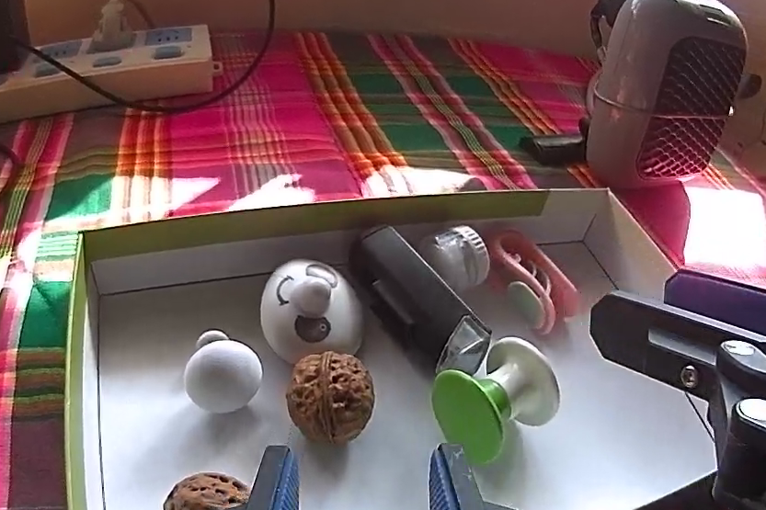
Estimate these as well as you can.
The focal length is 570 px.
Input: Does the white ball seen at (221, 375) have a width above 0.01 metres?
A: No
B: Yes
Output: B
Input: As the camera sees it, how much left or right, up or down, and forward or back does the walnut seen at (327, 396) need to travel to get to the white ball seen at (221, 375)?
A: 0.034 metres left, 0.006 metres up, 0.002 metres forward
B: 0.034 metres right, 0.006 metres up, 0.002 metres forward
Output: A
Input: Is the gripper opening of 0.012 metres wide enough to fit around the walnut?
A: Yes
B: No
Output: B
